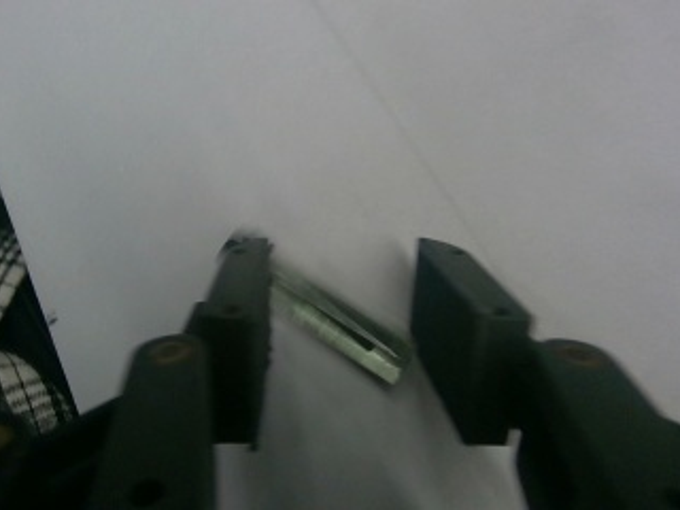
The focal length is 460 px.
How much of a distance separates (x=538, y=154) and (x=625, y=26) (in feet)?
0.142

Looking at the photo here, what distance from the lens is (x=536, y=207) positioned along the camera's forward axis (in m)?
0.119

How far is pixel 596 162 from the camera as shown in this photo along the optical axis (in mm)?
121

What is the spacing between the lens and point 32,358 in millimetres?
170

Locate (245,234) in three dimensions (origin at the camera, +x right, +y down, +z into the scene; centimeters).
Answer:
(-2.5, -0.5, 12.1)

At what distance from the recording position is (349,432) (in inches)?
4.30

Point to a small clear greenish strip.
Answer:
(334,319)

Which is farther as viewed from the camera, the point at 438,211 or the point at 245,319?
the point at 438,211

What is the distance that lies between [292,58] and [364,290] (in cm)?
7.0

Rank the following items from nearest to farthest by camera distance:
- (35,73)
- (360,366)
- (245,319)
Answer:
(245,319)
(360,366)
(35,73)

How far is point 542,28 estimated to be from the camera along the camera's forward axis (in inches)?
5.09

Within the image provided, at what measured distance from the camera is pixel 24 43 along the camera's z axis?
0.452 feet

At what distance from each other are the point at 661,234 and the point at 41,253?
0.525 feet

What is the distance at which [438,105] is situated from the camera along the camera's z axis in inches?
4.97

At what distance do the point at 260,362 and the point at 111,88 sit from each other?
4.10 inches

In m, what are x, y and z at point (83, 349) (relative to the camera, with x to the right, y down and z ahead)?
(-0.068, 0.025, 0.116)

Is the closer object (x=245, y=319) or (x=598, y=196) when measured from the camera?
(x=245, y=319)

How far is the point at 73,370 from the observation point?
0.115 metres
